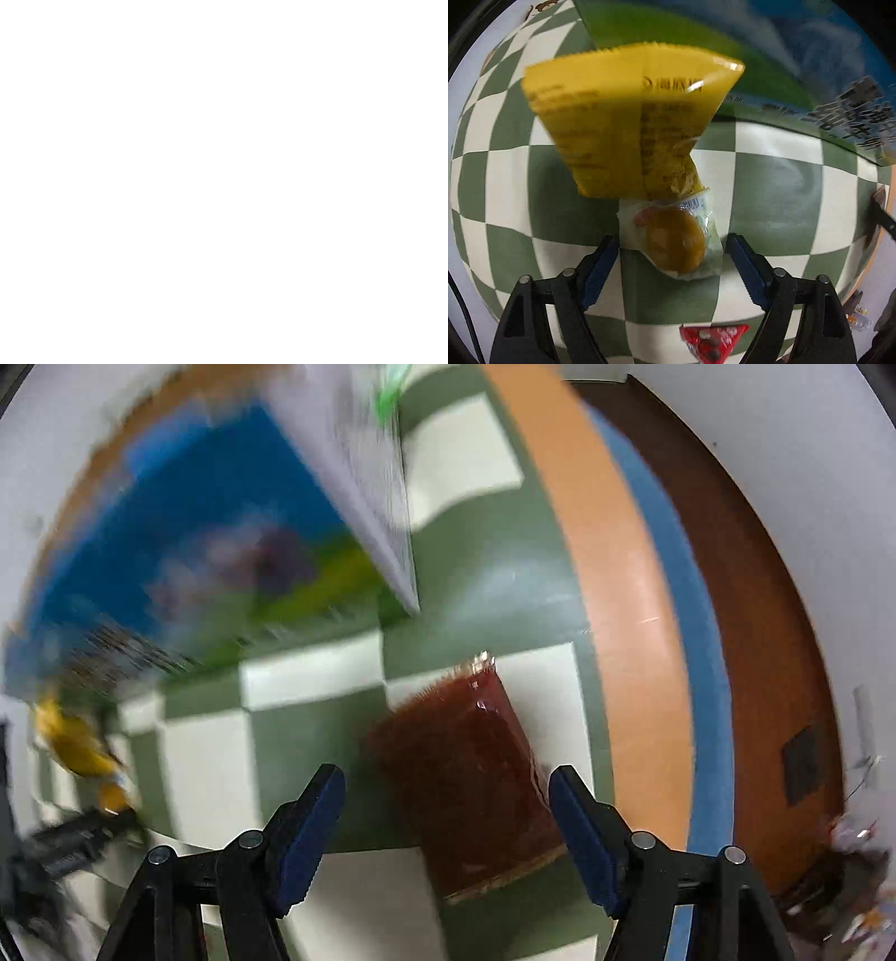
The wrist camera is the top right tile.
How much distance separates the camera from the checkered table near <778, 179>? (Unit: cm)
10.8cm.

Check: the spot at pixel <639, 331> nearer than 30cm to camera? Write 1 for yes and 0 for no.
1

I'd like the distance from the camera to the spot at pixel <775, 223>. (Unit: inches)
4.4in.

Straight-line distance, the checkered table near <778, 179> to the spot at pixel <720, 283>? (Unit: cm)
9.1cm.

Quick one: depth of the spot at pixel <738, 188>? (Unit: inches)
4.3in.

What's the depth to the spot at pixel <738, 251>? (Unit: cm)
9.8cm.

